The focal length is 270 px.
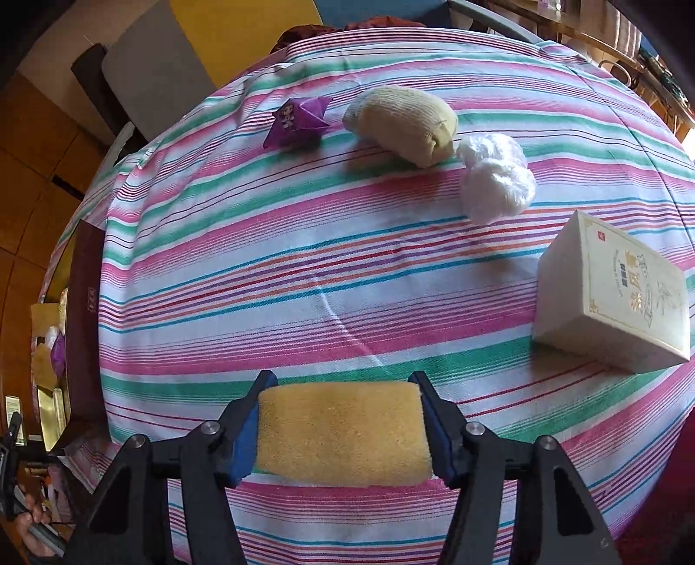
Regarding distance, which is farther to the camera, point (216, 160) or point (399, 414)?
point (216, 160)

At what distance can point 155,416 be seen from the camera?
0.522 ft

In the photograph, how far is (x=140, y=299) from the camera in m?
0.197

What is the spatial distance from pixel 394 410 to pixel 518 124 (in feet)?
0.792

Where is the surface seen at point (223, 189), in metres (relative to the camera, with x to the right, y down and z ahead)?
(-0.105, -0.101, 0.205)

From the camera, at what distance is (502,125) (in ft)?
0.508

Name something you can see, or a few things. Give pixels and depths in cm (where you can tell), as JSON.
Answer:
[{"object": "purple wrapper", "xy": [300, 121], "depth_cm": 17.1}, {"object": "cream box", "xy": [616, 299]}, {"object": "yellow sponge", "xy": [341, 434], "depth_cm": 7.7}, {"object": "rolled tan sock", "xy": [403, 124], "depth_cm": 13.6}, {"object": "white fluffy ball", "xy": [495, 178], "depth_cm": 11.0}]

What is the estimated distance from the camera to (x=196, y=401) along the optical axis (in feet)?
0.508

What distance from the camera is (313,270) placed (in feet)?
0.524

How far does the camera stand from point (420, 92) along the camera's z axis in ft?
0.432

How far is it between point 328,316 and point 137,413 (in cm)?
18.8

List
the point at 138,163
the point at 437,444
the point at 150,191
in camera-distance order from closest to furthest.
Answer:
1. the point at 437,444
2. the point at 150,191
3. the point at 138,163

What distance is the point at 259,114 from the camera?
0.217 metres

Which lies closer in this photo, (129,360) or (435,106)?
(435,106)

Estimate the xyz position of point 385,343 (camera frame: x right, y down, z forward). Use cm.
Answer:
(2.3, 2.1, 13.7)

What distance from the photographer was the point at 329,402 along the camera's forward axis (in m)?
0.084

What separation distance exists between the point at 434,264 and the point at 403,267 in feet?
0.059

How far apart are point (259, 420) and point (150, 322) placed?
0.550ft
